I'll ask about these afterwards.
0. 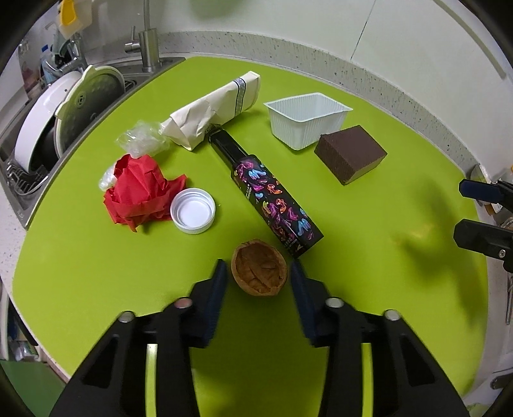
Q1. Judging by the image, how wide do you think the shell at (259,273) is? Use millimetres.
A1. 36 mm

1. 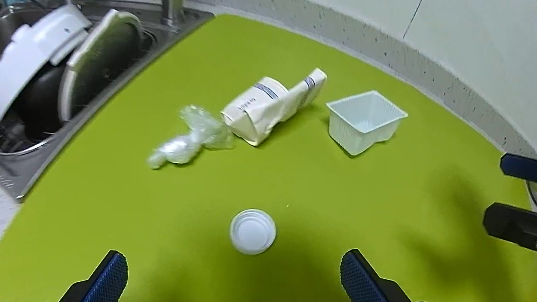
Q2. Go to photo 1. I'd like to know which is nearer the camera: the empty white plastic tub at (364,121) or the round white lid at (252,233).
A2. The round white lid

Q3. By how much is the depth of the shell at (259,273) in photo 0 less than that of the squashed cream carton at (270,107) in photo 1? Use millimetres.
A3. 83 mm

